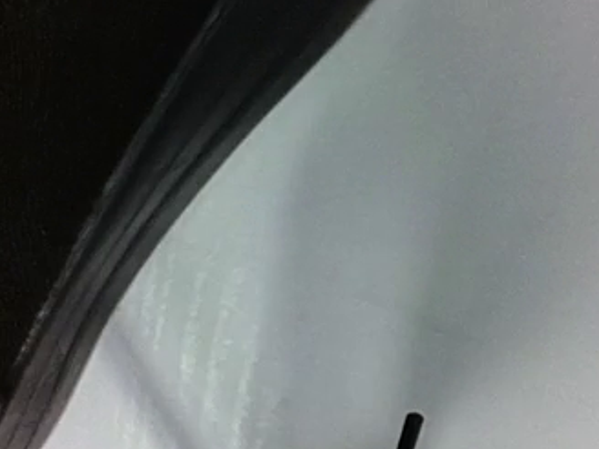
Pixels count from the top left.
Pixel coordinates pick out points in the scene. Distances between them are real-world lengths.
**Question:** Kindly provide the distance between pixel [11, 223] and pixel [293, 309]. A rough figure will do. Don't use digits.
**Answer:** Five centimetres.

**Question:** Range to pixel [293, 309]? A rough figure will do. Don't use digits.
**Answer:** Eleven centimetres.

**Question:** Compared with pixel [347, 103], is pixel [24, 42] closer to the camera?
**Answer:** Yes.

